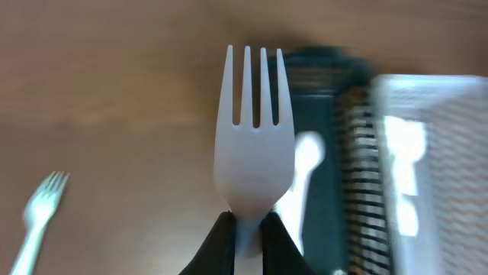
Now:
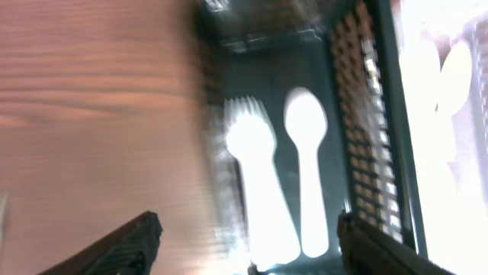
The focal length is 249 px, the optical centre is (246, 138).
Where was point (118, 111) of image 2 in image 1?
[168, 130]
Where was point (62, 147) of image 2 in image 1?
[117, 151]
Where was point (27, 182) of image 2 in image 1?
[82, 176]
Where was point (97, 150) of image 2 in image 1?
[146, 157]
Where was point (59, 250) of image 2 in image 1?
[95, 237]
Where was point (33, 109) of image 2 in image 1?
[101, 120]
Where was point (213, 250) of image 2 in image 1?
hidden
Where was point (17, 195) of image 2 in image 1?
[71, 186]
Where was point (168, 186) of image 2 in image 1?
[197, 191]
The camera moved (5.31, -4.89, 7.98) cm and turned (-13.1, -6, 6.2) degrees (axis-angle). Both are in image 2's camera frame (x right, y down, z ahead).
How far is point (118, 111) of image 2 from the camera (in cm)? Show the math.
In image 1: (168, 130)
Lens distortion: small
Corrected for the turn = (168, 130) rotated by (13.1, 6, -6.2) degrees = (190, 80)
Parallax in x = 190 - 118 = 72 px
Pixels from centre = 190 - 246 = -56 px
Depth = (focal length · move right - pixels from centre · move ahead) / parallax = (249 · 5.31 - (-56) · 7.98) / 72 = (1322.19 - (-446.88)) / 72 = 1769.07 / 72 = 24.6 cm
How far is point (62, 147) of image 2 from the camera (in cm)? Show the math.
In image 1: (117, 151)
Lens distortion: small
Corrected for the turn = (117, 151) rotated by (13.1, 6, -6.2) degrees = (147, 106)
Parallax in x = 147 - 62 = 85 px
Pixels from centre = 147 - 246 = -99 px
Depth = (focal length · move right - pixels from centre · move ahead) / parallax = (249 · 5.31 - (-99) · 7.98) / 85 = (1322.19 - (-790.02)) / 85 = 2112.21 / 85 = 24.8 cm
